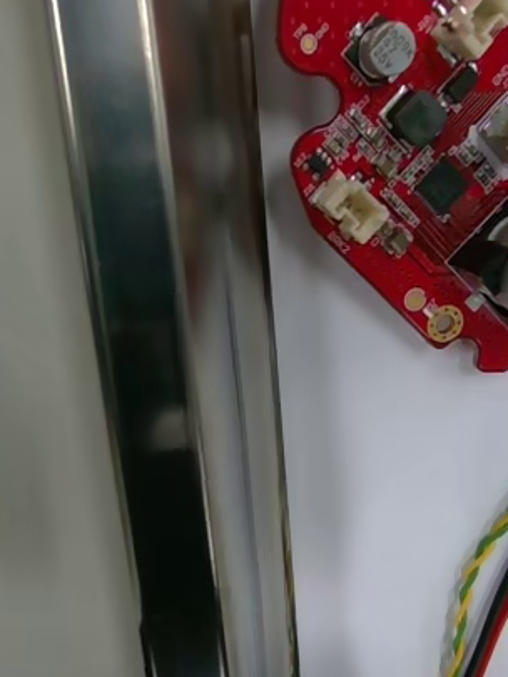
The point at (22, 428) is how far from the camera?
11.3cm

